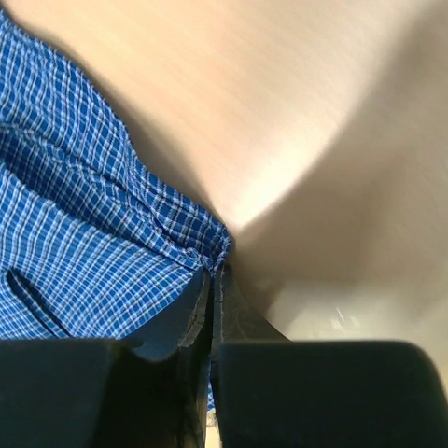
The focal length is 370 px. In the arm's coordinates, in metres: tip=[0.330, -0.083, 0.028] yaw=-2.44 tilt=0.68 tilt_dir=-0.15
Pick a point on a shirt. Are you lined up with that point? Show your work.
Shirt: pixel (57, 238)
Spot straight below the gripper: (219, 270)
Error right in the picture ≈ -0.078 m
Error up in the picture ≈ 0.006 m
Picture right, in the arm's axes = (cos(yaw), sin(yaw)) = (cos(-2.44), sin(-2.44)) = (-0.764, -0.645)
Picture up, in the arm's axes = (-sin(yaw), cos(yaw)) = (0.645, -0.764)
Move = error right × picture right + error up × picture up = -0.078 × (-0.764, -0.645) + 0.006 × (0.645, -0.764) = (0.063, 0.046) m
New position = tip + move = (0.330, -0.083) + (0.063, 0.046) = (0.393, -0.037) m
Distance to move = √(0.063² + 0.046²) = 0.078 m
Lined up (within 0.02 m)? 0.078 ≥ 0.02, so no
